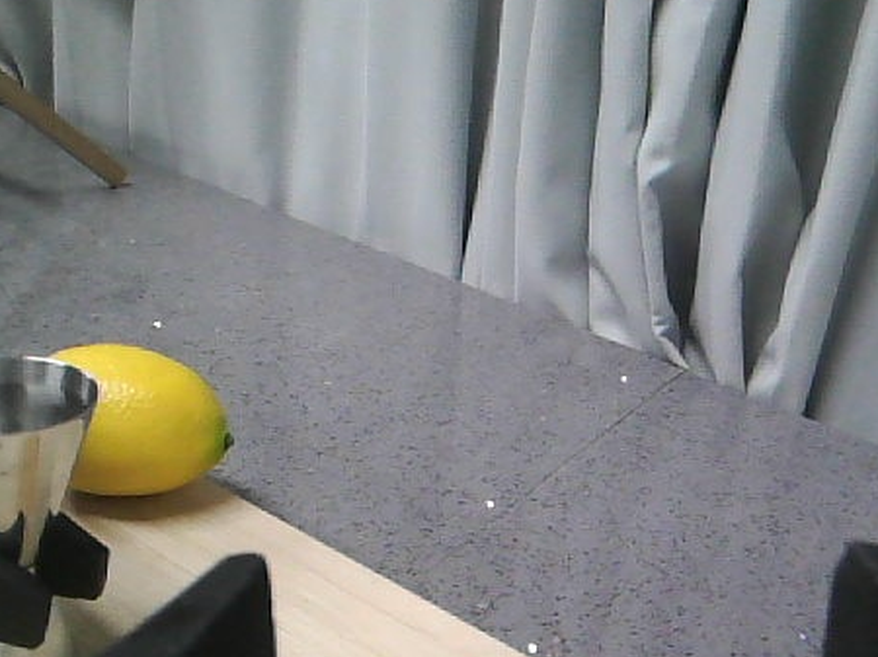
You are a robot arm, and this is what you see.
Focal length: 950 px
Which way should the end effector shift to line up with the lemon, left or right?
A. left B. right
A

Estimate how much forward motion is left before the fingertips draw even with the lemon.
A. 0.254 m B. 0.064 m C. 0.101 m D. 0.160 m
A

Which way should I jog the tool to line it up with the jigger, left or right?
A. left B. right
A

How far is the jigger beyond where the jaws currently end, along the gripper axis?
A. 0.047 m B. 0.027 m C. 0.082 m D. 0.143 m
D

